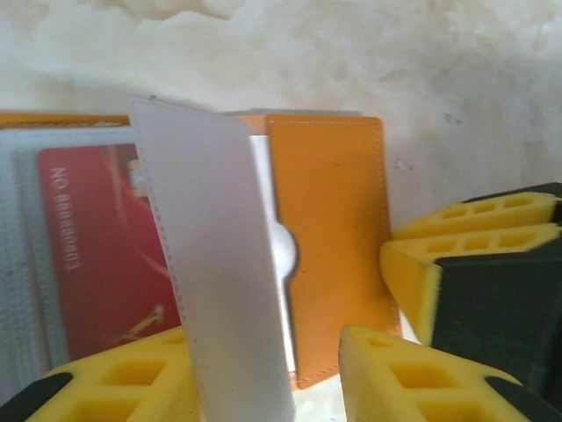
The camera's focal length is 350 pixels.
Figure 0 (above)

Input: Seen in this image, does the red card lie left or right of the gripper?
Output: Left
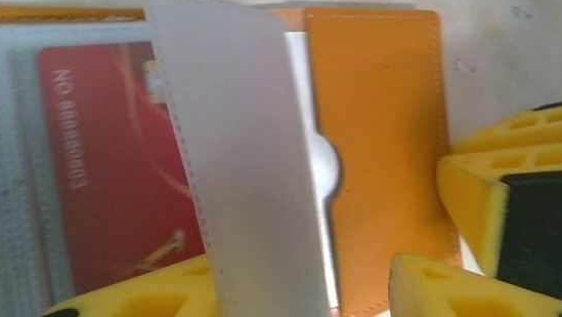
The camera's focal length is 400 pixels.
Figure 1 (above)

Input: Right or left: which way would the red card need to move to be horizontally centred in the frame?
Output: Right
